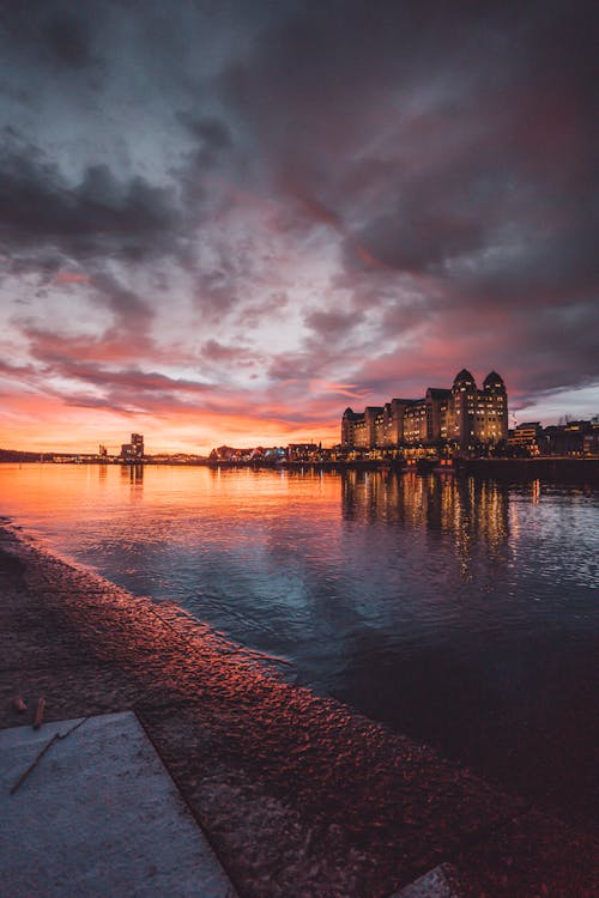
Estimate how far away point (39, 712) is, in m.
4.475
